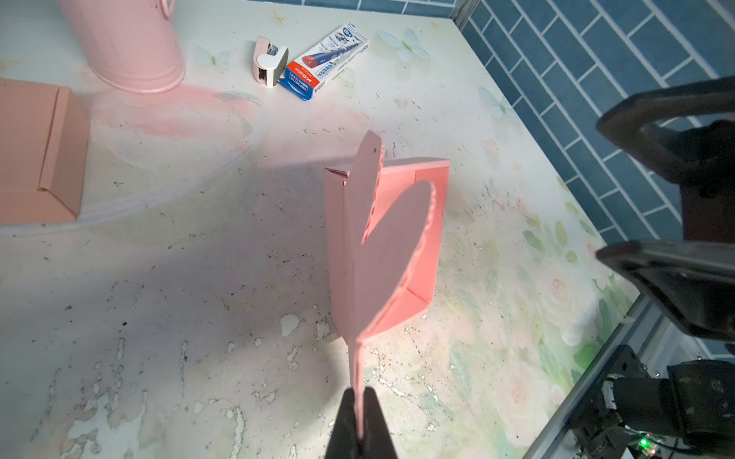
Depth of point (358, 72) from the viewer (inches)?
=> 17.5 inches
I'd like the distance from the camera to point (258, 325). In inches, please.
=> 10.1 inches
is point (546, 103) nearer to camera compared to point (178, 267)
Return a boolean.
=> False
Distance of point (370, 41) from the lens (inches)?
=> 19.2 inches
